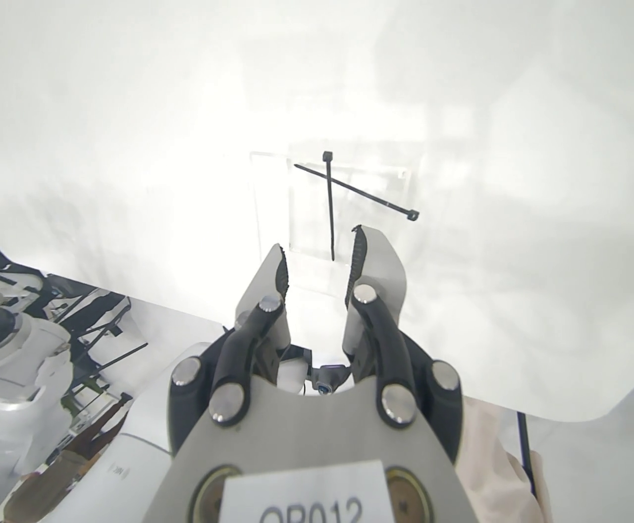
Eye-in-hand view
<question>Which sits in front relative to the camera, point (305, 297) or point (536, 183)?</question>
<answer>Point (536, 183).</answer>
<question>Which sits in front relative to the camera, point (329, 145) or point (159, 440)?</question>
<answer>Point (329, 145).</answer>
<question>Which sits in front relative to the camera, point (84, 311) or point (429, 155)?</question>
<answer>Point (429, 155).</answer>
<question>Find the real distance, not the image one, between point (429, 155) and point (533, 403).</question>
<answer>228 mm.</answer>
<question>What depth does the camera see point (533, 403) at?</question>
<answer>190 mm.</answer>
